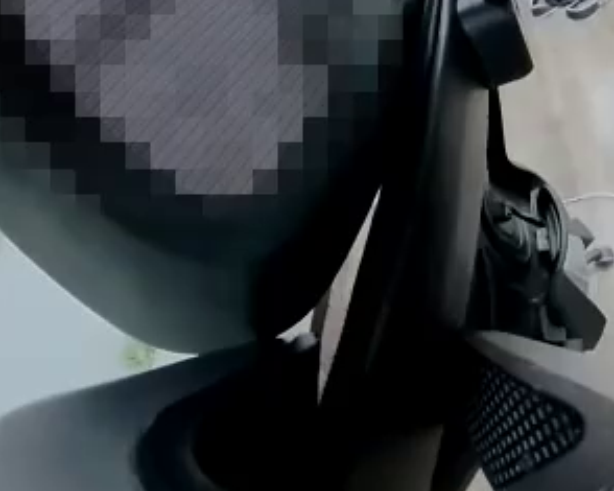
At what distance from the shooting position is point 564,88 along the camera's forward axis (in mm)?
890

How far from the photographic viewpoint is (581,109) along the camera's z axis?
2.701 ft

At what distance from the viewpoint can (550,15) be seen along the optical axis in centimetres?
97.7

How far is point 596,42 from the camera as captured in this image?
78.2 centimetres

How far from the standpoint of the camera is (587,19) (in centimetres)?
81.4

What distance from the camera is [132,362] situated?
108.3cm

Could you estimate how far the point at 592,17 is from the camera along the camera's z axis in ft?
2.615

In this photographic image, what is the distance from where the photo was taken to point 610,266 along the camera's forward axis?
68.8 cm
